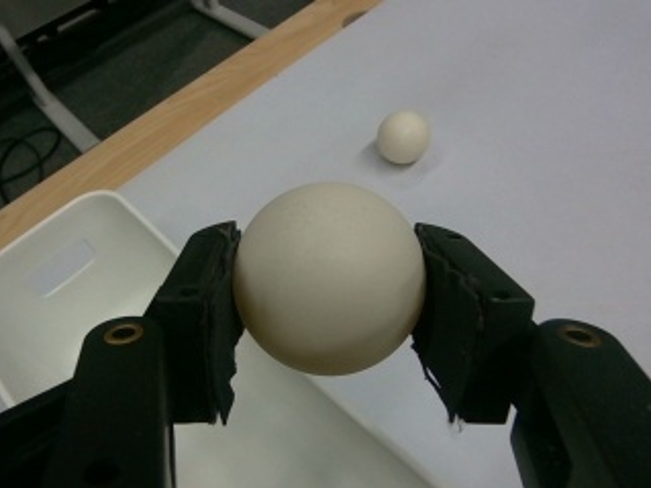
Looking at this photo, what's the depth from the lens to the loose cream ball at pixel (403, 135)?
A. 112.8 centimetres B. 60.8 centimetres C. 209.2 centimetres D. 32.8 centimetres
D.
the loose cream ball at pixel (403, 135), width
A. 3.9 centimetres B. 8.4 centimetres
A.
